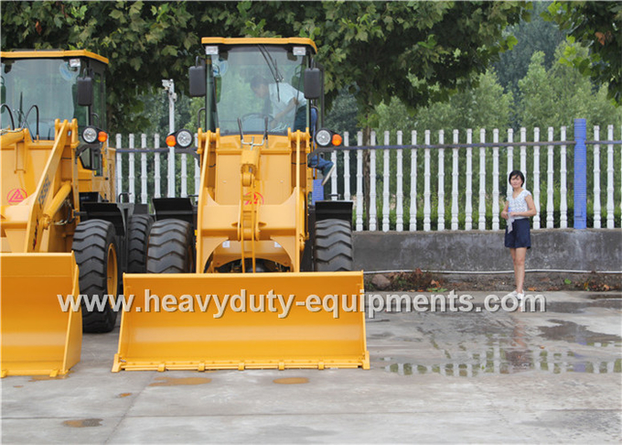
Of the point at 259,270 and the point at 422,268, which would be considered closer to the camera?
the point at 259,270

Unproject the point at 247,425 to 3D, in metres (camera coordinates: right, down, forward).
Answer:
(-0.43, 1.36, 5.65)

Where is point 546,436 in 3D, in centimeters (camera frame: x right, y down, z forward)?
(149, 135, 532)

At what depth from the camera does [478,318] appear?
10.5 m

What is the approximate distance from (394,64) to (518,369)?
7434 mm

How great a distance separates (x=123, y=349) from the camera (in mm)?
7402

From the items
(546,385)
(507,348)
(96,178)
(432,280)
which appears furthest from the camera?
(432,280)

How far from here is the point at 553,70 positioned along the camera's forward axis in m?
44.5

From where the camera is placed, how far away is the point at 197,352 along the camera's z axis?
7.49 meters

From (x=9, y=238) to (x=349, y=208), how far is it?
12.0ft

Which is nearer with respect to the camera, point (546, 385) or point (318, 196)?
point (546, 385)

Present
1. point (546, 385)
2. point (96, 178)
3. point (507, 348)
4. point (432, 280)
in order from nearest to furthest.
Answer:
point (546, 385) < point (507, 348) < point (96, 178) < point (432, 280)

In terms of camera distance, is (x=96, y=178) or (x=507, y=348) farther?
(x=96, y=178)

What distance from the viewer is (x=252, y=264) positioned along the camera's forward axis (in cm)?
862

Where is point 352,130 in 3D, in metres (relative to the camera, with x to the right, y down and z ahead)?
(2.98, -6.58, 60.38)

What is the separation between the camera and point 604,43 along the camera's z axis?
39.8 feet

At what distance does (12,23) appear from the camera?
43.3 ft

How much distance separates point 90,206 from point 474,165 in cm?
2514

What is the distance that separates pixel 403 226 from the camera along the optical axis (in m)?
14.2

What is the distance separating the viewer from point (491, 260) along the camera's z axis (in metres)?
13.6

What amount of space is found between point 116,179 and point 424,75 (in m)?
5.25

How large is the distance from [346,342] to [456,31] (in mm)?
7647

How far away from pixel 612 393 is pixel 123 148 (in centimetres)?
1003
